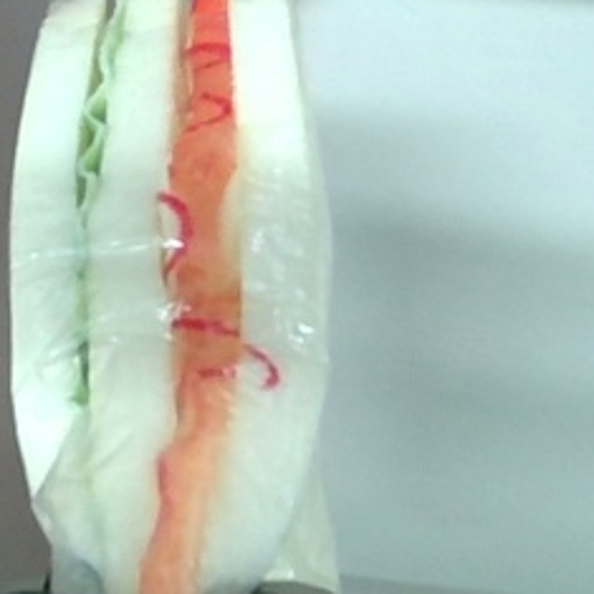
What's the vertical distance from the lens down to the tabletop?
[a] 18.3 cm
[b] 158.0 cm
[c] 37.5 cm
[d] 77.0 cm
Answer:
[c] 37.5 cm
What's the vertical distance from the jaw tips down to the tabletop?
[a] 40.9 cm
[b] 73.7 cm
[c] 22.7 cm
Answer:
[c] 22.7 cm
